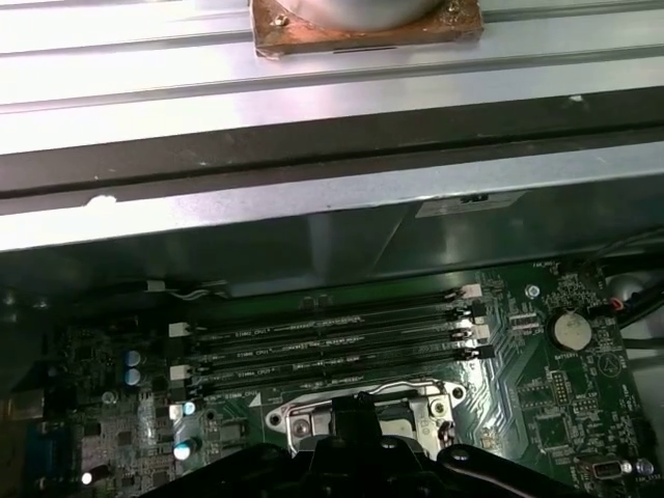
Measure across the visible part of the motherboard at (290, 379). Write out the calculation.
Physical size ≈ 29.9 cm
Endpoints: (51, 379), (632, 379)
Apparent size = 632 − 51 = 581 px
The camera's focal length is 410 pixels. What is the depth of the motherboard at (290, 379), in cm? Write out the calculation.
Distance from the camera = focal length × physical size ÷ apparent size = 410 × 29.9 ÷ 581 = 21.1 cm
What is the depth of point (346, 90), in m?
0.274
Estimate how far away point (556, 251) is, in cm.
21.5
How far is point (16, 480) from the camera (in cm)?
18.1
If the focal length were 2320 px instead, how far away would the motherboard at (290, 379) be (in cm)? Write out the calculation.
Distance from the camera = focal length × physical size ÷ apparent size = 2320 × 29.9 ÷ 581 = 119.4 cm
